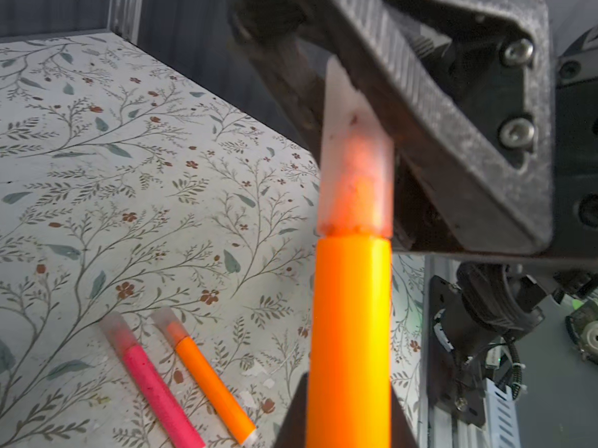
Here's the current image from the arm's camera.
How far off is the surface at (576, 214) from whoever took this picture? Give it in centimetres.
Roughly 7.6 cm
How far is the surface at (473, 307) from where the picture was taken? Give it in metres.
Roughly 0.385 m
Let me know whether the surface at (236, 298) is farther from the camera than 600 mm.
No
